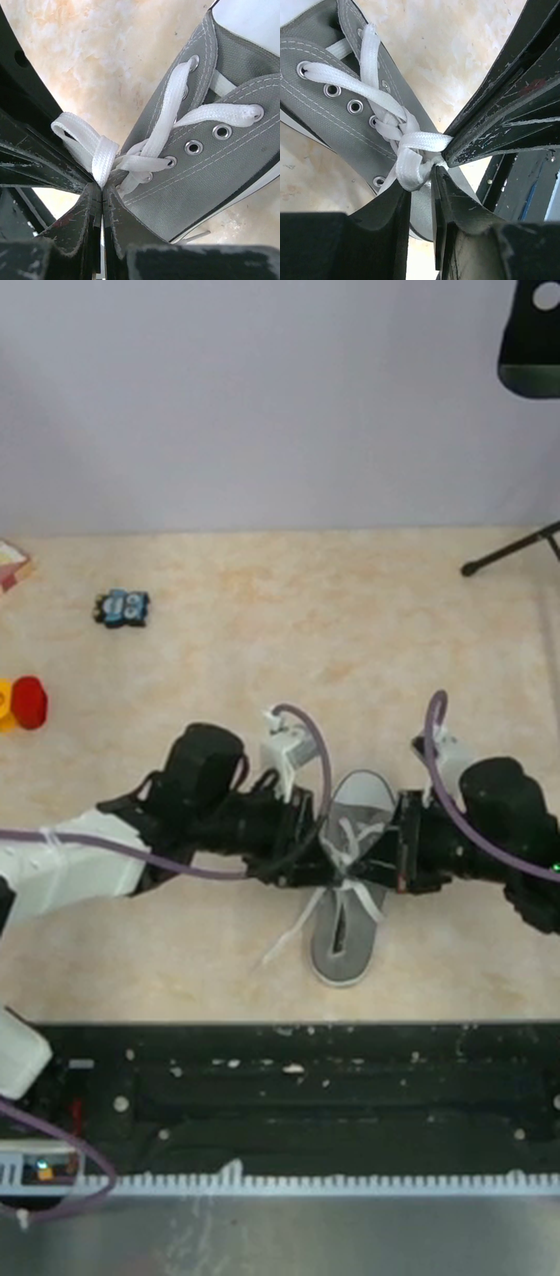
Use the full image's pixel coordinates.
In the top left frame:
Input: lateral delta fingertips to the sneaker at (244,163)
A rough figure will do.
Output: right: 0.07 metres
